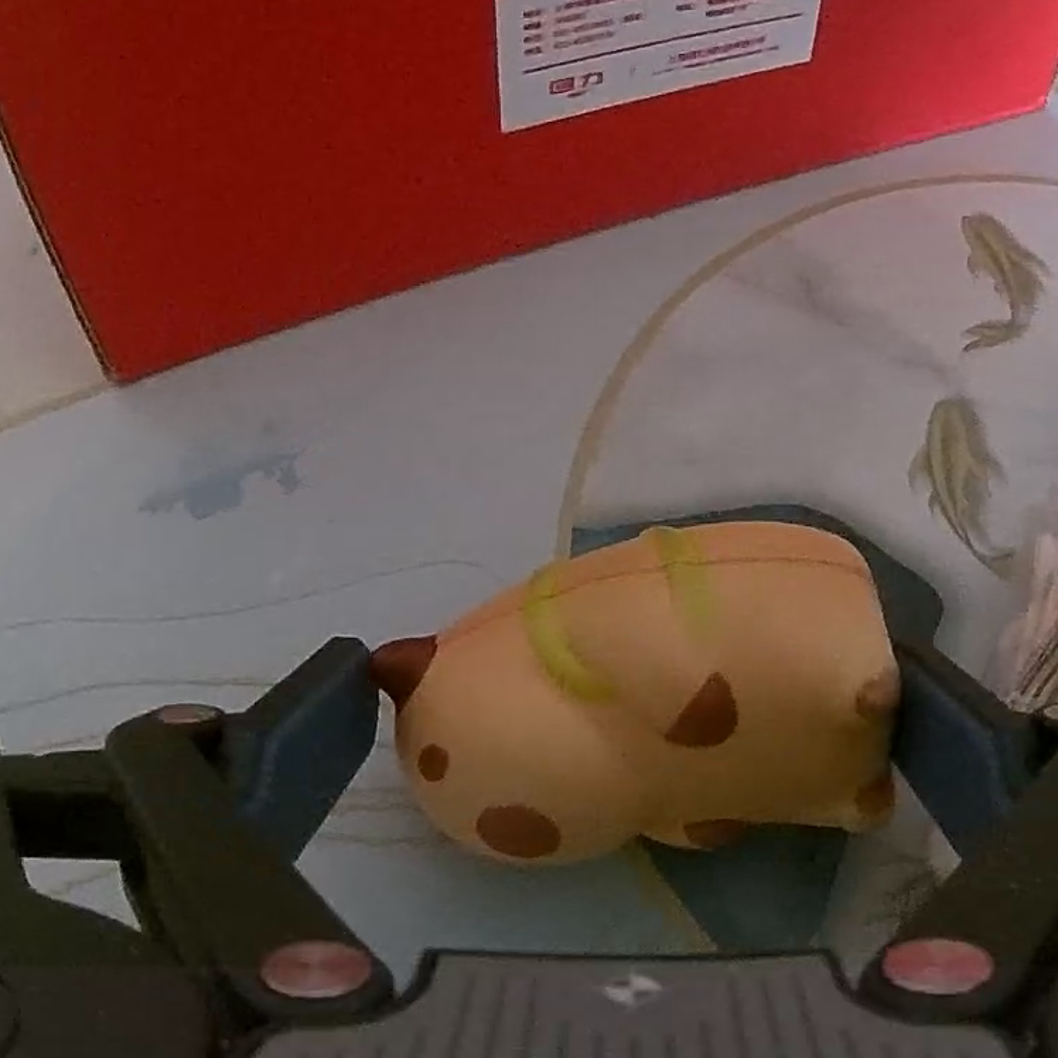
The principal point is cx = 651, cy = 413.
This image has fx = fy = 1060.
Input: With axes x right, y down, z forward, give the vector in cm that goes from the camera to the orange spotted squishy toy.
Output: (0.2, 4.2, 13.0)
